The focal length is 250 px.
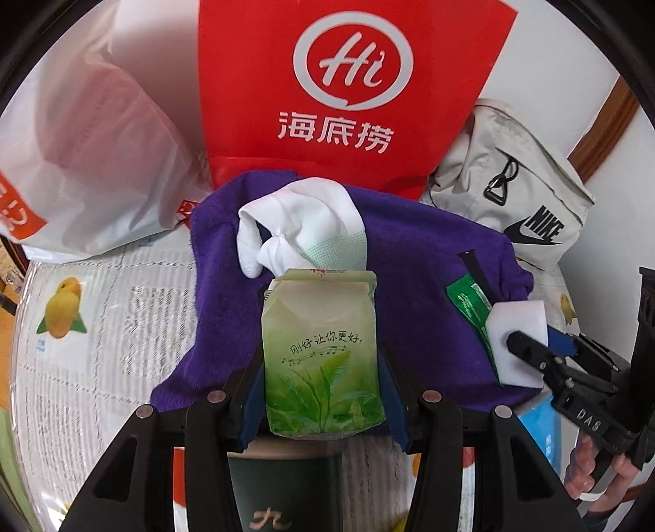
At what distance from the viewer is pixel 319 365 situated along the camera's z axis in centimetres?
10.3

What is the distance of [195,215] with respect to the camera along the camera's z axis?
17.1 centimetres

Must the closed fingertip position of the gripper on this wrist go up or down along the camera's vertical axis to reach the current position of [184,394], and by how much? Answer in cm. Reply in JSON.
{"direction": "down", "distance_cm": 2.8}

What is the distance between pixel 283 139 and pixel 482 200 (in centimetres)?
23.4

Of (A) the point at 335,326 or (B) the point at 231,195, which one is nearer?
(A) the point at 335,326

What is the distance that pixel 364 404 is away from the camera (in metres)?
0.101

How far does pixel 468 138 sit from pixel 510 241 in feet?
0.474

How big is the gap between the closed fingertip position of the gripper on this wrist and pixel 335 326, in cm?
2.8

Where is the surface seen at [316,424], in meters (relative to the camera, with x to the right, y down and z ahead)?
(-0.003, 0.060, 0.096)

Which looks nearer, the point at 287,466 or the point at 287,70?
the point at 287,466

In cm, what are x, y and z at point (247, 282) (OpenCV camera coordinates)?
(-5.9, -0.2, 19.1)

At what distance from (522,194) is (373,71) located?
9.38 inches

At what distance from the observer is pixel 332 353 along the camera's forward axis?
0.346 ft

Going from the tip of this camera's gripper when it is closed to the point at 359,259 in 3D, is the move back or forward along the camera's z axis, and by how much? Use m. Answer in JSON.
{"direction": "forward", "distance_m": 0.057}

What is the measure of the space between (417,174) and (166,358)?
28.2 cm

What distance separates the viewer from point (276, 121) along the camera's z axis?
17.1cm

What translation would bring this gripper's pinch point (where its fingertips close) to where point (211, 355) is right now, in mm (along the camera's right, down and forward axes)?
(-71, 11, 14)

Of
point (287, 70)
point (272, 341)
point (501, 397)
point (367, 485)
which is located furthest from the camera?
point (501, 397)

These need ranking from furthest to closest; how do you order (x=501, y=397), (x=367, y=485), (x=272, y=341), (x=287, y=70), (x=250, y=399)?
(x=501, y=397)
(x=367, y=485)
(x=287, y=70)
(x=272, y=341)
(x=250, y=399)

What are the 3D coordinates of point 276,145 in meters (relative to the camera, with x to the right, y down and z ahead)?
(-0.041, -0.121, 0.193)

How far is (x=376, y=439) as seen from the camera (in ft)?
0.550

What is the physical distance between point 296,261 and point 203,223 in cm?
8.0

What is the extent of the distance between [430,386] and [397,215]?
17.4 centimetres

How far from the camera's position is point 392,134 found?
183mm

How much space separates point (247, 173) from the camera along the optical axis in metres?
0.205

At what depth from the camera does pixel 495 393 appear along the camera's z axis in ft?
0.605

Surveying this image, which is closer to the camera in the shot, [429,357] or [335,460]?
[335,460]
